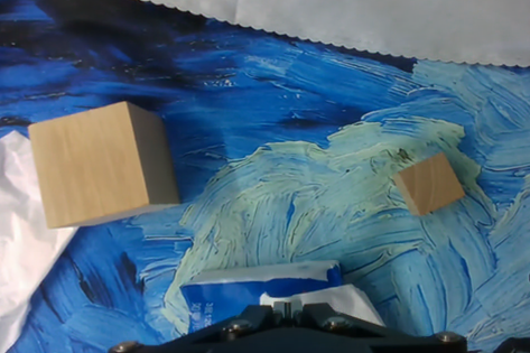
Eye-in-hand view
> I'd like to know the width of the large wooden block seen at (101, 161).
7.9 centimeters
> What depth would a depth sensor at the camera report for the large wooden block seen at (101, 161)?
28.3 centimeters
